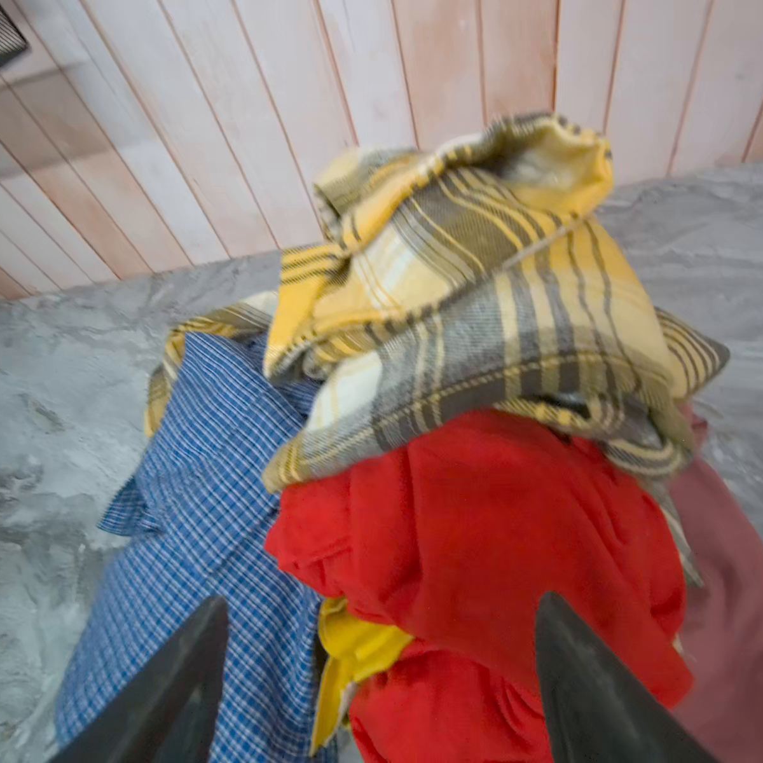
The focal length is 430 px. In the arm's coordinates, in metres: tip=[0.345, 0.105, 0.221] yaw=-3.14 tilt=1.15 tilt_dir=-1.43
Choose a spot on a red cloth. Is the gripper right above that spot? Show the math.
Red cloth: at (491, 515)
Going straight down, the gripper lands at: (456, 671)
Error right in the image ≈ 0.027 m
Error up in the image ≈ 0.037 m
Image right, in the arm's axes = (cos(yaw), sin(yaw)) = (cos(-3.14), sin(-3.14)) = (-1.000, -0.002)
Image up, in the arm's axes = (-sin(yaw), cos(yaw)) = (0.002, -1.000)
Move = error right × image right + error up × image up = 0.027 × (-1.000, -0.002) + 0.037 × (0.002, -1.000) = (-0.027, -0.037) m
Target = tip + move = (0.345, 0.105) + (-0.027, -0.037) = (0.318, 0.068) m
Length of the move = √((-0.027)² + (-0.037)²) = 0.046 m
Lined up (within 0.02 m)? 0.046 ≥ 0.02, so no
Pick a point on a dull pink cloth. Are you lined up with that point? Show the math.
Dull pink cloth: at (741, 708)
Going straight down, the gripper lands at: (456, 671)
Error right in the image ≈ 0.127 m
Error up in the image ≈ -0.012 m
Image right, in the arm's axes = (cos(yaw), sin(yaw)) = (cos(-3.14), sin(-3.14)) = (-1.000, -0.002)
Image up, in the arm's axes = (-sin(yaw), cos(yaw)) = (0.002, -1.000)
Move = error right × image right + error up × image up = 0.127 × (-1.000, -0.002) + (-0.012) × (0.002, -1.000) = (-0.127, 0.012) m
Target = tip + move = (0.345, 0.105) + (-0.127, 0.012) = (0.218, 0.117) m
Length of the move = √((-0.127)² + 0.012²) = 0.128 m
Lined up (within 0.02 m)? 0.128 ≥ 0.02, so no
